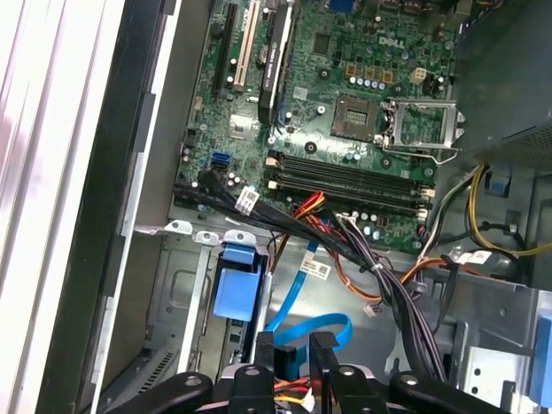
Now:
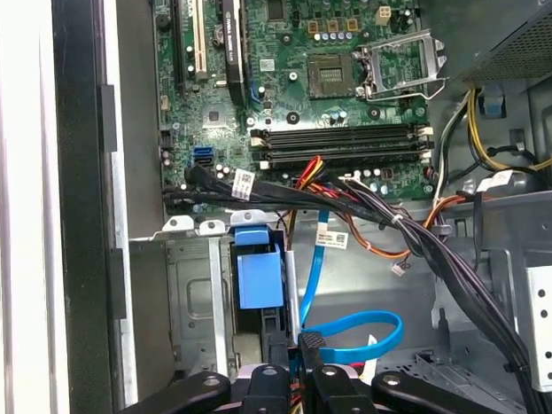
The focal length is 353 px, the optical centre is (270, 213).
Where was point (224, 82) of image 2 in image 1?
[256, 99]
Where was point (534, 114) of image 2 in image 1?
[534, 202]
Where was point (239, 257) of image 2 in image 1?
[223, 269]
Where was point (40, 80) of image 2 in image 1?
[92, 52]
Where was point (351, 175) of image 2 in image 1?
[349, 214]
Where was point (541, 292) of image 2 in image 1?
[477, 371]
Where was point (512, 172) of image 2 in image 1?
[491, 254]
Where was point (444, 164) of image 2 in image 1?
[438, 226]
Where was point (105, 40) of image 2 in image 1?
[159, 54]
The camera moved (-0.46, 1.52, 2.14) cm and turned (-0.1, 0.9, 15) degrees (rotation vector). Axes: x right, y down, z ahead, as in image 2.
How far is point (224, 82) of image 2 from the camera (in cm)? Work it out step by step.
Match in image 1: (256, 99)
Lens distortion: small
Corrected for the turn = (256, 99) rotated by (0.1, -0.9, -15) degrees = (221, 106)
Shift in y = 106 − 82 = 24 px
Pixels from centre = 106 − 213 = -107 px
Depth = (focal length × move down − pixels from centre × move ahead) ÷ shift = (353 × 1.52 − (-107) × 2.14) ÷ 24 = (536.56 − (-228.98)) ÷ 24 = 765.54 ÷ 24 = 31.9 cm
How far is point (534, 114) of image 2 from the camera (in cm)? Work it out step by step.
Match in image 1: (534, 202)
Lens distortion: small
Corrected for the turn = (534, 202) rotated by (0.1, -0.9, -15) degrees = (514, 135)
Shift in y = 135 − 114 = 21 px
Pixels from centre = 135 − 213 = -78 px
Depth = (focal length × move down − pixels from centre × move ahead) ÷ shift = (353 × 1.52 − (-78) × 2.14) ÷ 21 = (536.56 − (-166.92)) ÷ 21 = 703.48 ÷ 21 = 33.5 cm
